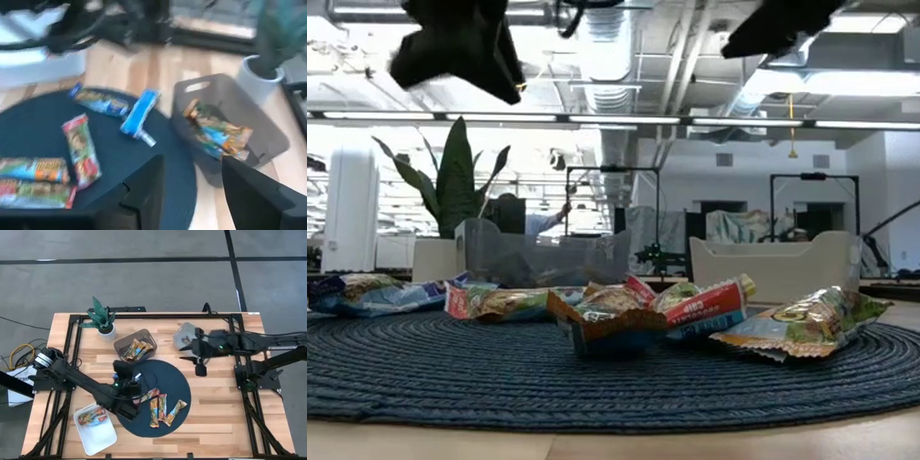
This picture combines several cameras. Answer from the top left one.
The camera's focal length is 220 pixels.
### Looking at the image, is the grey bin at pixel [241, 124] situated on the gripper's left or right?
To center on the grey bin at pixel [241, 124], the arm must translate right.

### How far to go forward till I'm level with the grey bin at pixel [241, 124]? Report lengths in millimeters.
The along-axis distance from the fingertips to the grey bin at pixel [241, 124] works out to 331 mm.

